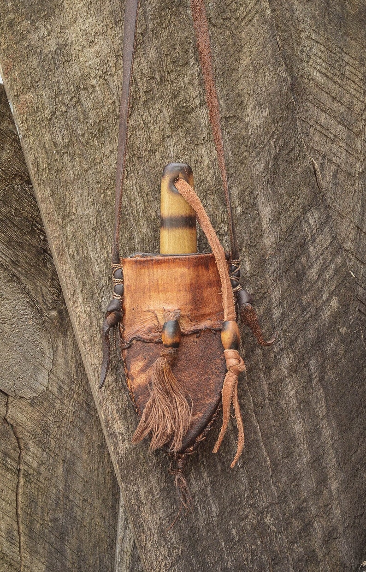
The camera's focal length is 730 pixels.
From where the camera is, is the spot at pixel (33,344) the more distant one compared to the leather fringe tassel located at (164,406)?
[A] No
[B] Yes
Answer: B
Calculate the distance from the leather sheath located at (195,325) to the leather fringe tassel located at (164,406).
[A] 0.06 metres
[B] 0.03 metres
Answer: A
Camera-to-leather sheath located at (195,325) range?
[A] 0.97 metres
[B] 0.23 metres
[C] 1.97 metres
[D] 0.47 metres
Answer: D
What depth would a depth sensor at the camera report for the spot at pixel (164,108)?
[A] 3.88 metres
[B] 0.53 metres
[C] 2.00 metres
[D] 1.03 metres
Answer: B
What is the direct line distance between the spot at pixel (87,319) and the spot at pixel (33,344)?
[A] 0.09 metres
[B] 0.05 metres
Answer: B
Camera-to-spot at pixel (306,333) range?
[A] 0.36 metres
[B] 0.23 metres
[C] 0.55 metres
[D] 0.86 metres
Answer: C
Straight-line distance, the spot at pixel (164,108) to the spot at pixel (306,333)?
[A] 0.09 metres
[B] 0.20 metres
Answer: B
What's the depth to the spot at pixel (87,319)?
[A] 0.26 metres
[B] 0.51 metres
Answer: B
